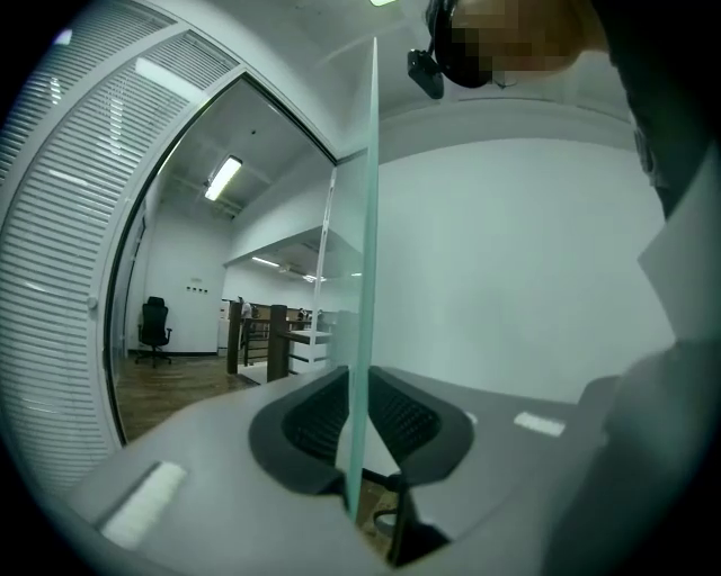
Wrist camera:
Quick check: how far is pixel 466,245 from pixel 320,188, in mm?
About 1806mm.

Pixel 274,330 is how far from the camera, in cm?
About 160.5cm.

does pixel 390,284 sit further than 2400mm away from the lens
No.

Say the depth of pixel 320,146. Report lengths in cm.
About 93.1cm.

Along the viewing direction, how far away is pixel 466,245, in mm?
About 798mm.

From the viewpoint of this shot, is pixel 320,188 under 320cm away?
Yes.

